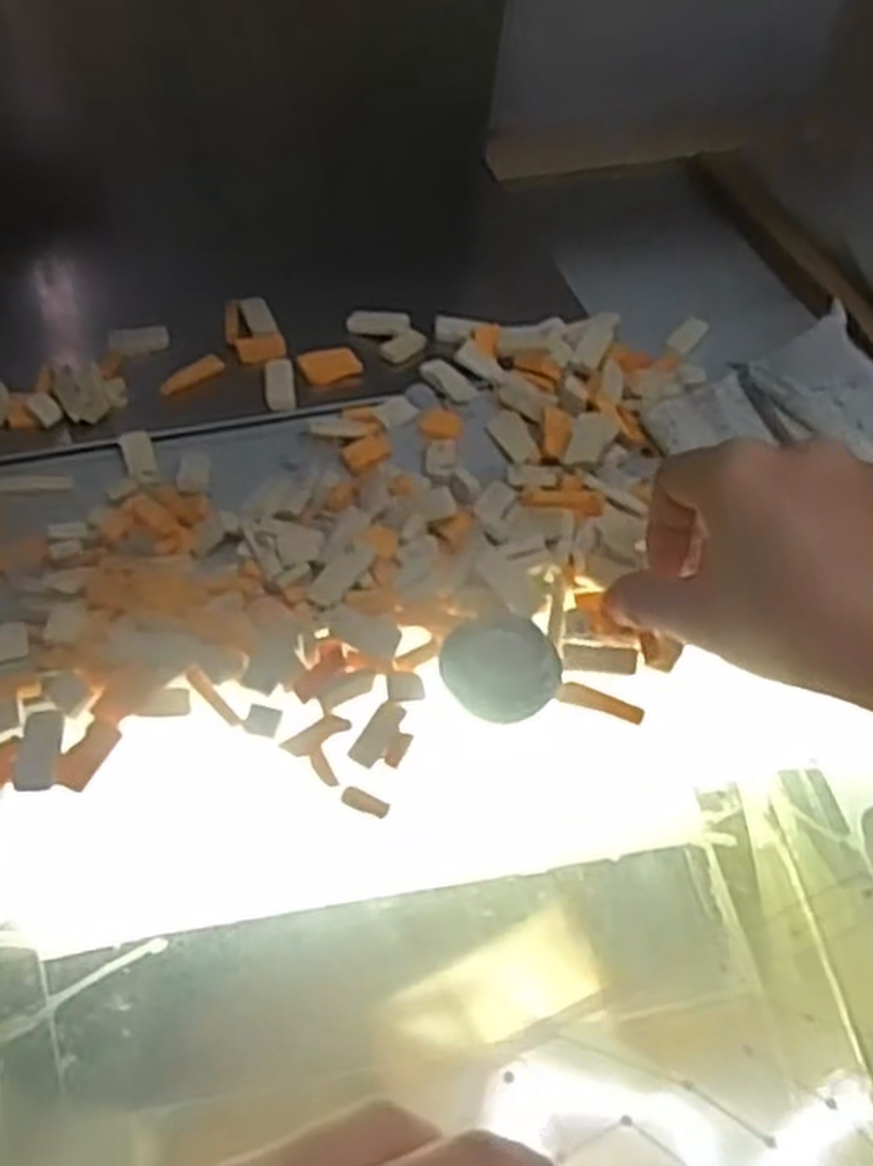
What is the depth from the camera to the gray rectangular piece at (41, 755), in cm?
32.4
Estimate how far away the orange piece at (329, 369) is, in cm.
44.9
